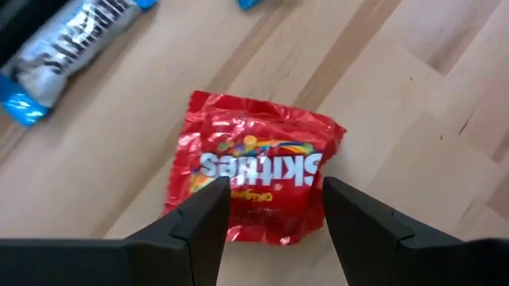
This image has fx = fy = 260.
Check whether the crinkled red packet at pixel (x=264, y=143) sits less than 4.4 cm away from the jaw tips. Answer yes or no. Yes
